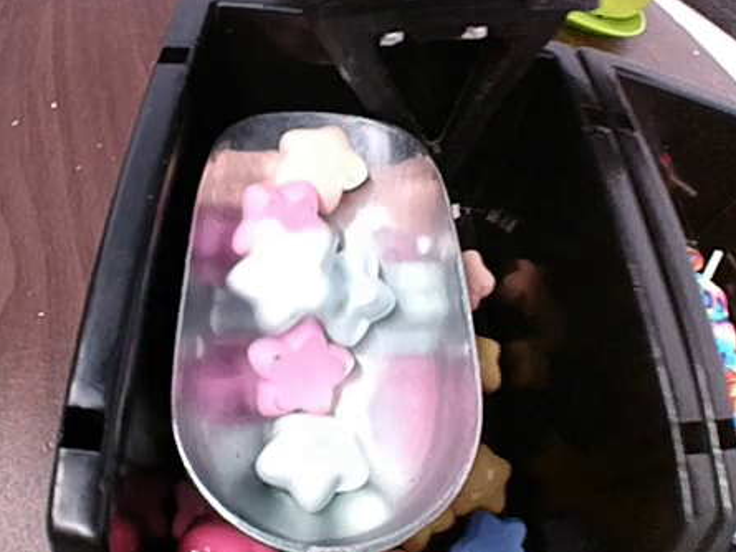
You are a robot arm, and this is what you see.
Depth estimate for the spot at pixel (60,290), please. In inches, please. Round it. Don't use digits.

Eight inches.

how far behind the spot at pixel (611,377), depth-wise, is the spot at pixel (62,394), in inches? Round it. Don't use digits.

Two inches.

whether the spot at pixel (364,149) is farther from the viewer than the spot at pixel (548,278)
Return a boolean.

False

